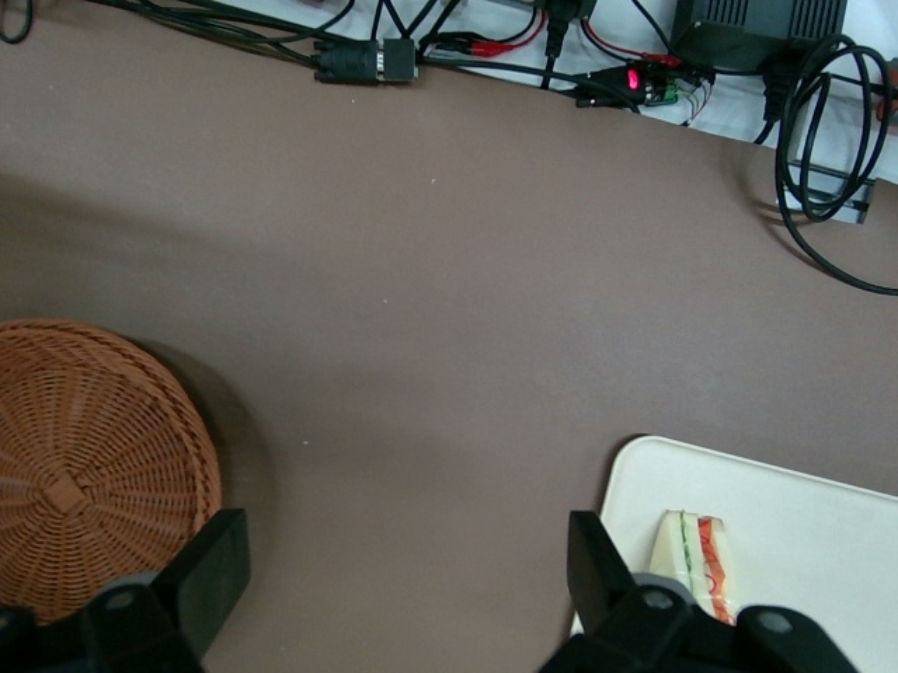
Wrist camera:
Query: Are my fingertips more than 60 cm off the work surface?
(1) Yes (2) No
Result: (2)
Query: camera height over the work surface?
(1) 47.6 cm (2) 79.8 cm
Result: (1)
